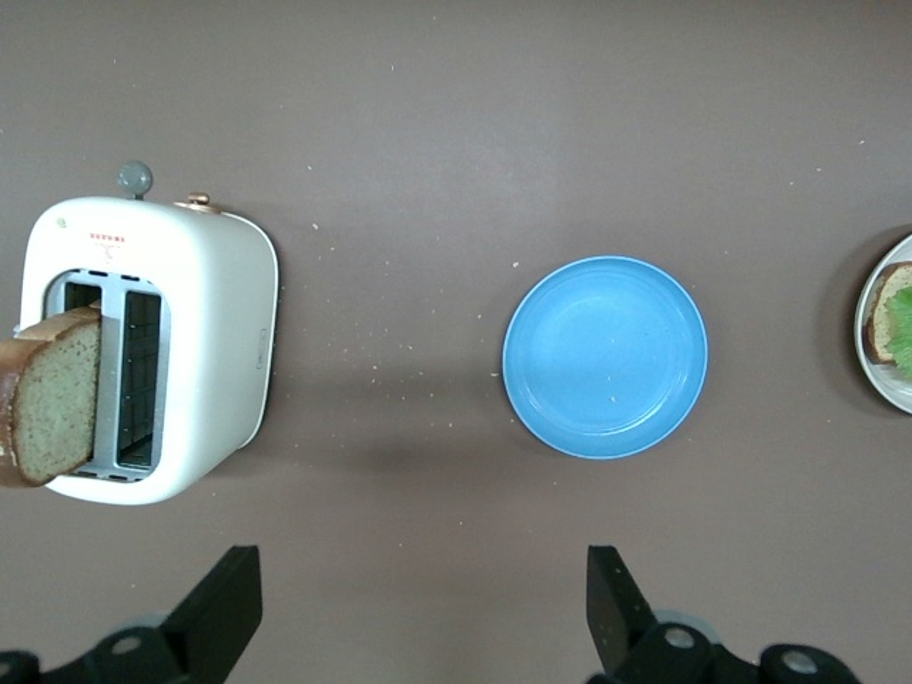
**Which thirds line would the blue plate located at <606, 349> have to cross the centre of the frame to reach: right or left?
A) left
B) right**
A

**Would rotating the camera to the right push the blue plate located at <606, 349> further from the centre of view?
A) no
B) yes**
A

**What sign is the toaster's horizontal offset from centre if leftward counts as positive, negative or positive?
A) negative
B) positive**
B

